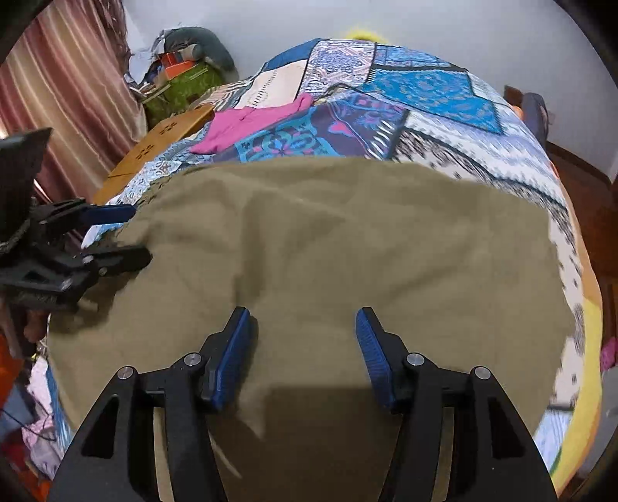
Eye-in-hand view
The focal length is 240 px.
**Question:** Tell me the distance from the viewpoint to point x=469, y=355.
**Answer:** 3.6 inches

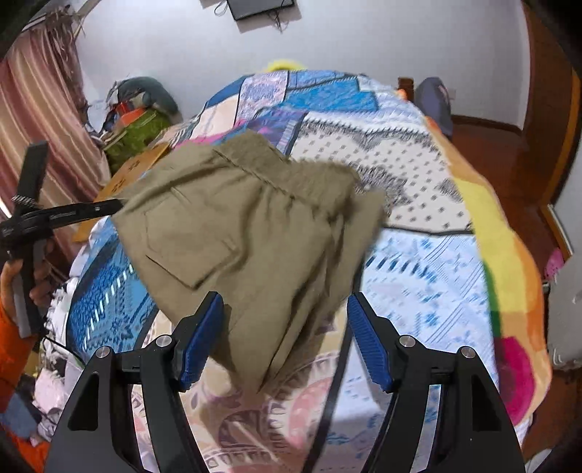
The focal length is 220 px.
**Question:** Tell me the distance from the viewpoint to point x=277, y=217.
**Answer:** 6.4 inches

